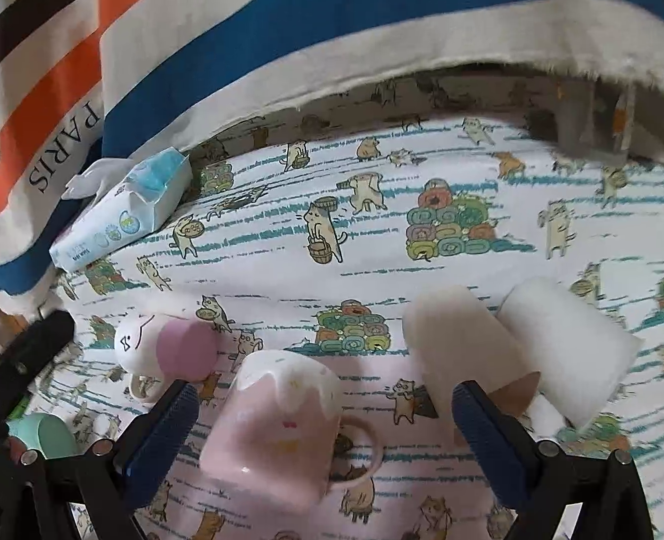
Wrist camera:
What is the Euclidean distance between the surface at 138,70 and the surface at 188,464? Answer in inches. -> around 15.3 in
Am I right that the surface at 75,421 is closer to the camera than the surface at 138,70, or not? Answer yes or no. -> no
Find the distance between the surface at 383,136 and the camera. Answer in inches. -> around 11.3 in
how far away is the surface at 438,158 from the camera in this shot
Answer in inches. -> around 9.2 in
